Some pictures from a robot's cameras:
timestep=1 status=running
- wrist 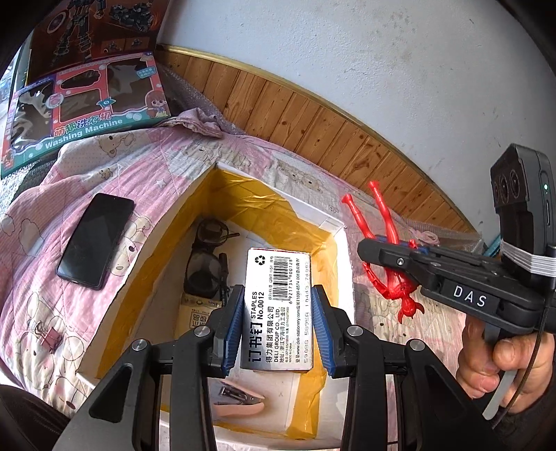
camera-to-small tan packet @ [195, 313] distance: 23.4 cm
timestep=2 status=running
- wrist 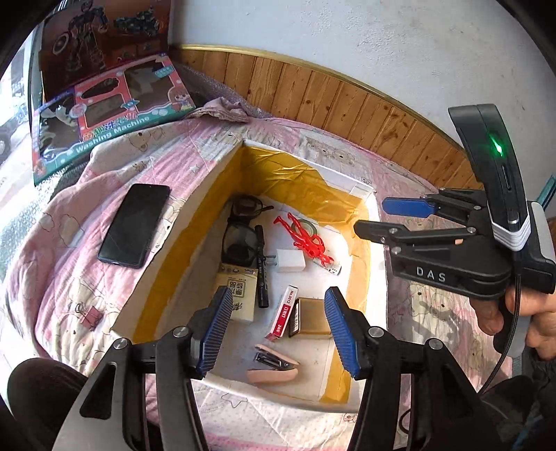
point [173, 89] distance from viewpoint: 44.6 cm
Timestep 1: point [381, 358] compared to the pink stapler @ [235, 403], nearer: Point [381, 358]
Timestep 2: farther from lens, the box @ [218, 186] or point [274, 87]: Point [274, 87]
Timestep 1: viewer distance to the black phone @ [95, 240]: 23.6 cm
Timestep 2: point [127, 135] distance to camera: 36.2 cm
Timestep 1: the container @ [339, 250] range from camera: 31.0 cm
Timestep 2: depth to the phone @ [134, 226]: 29.5 cm
